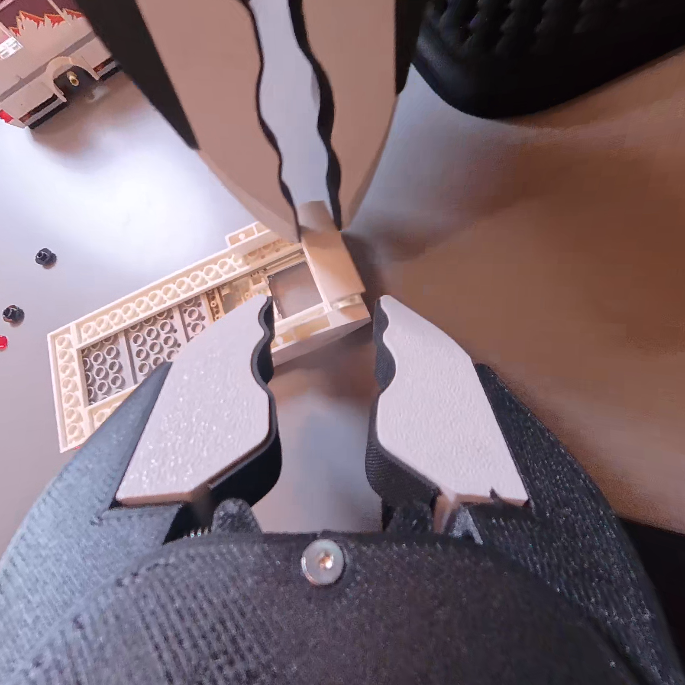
how far away is the spot at (327,398) from the camera in this shot 6.5 inches
Give the depth of the tan brick at (317,218) relative to the camera. 6.3 inches
distance from the grey table at (45,200) to the cream brick assembly at (135,312)? 5.5 inches
